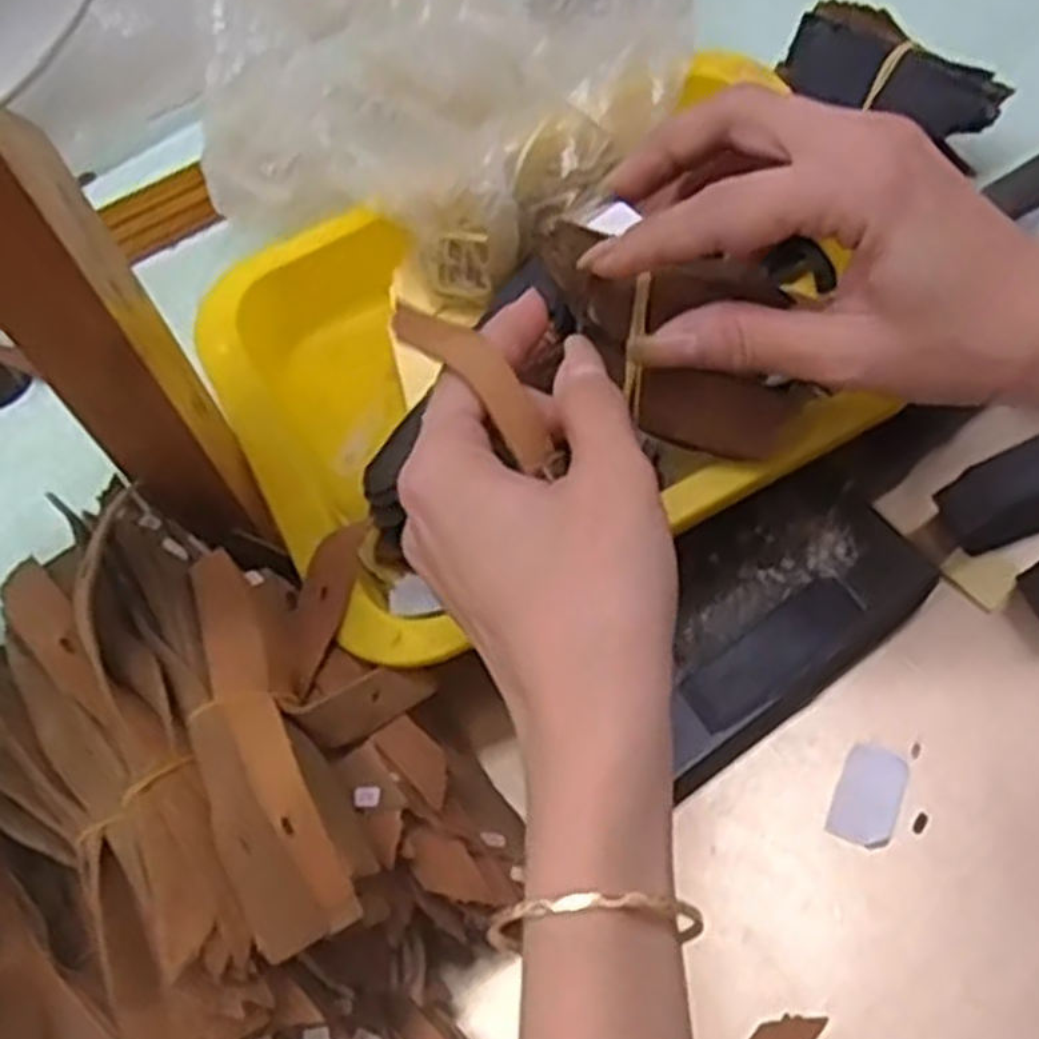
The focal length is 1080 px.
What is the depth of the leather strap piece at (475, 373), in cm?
30.1
